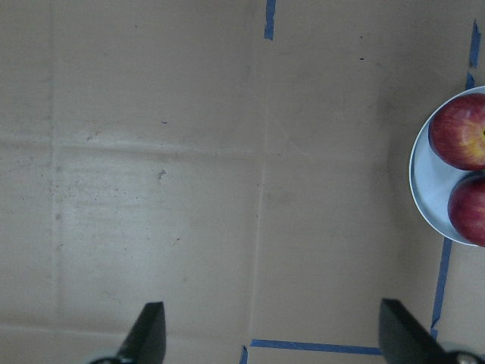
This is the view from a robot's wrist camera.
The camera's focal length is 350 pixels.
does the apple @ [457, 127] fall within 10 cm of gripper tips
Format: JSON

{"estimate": false}

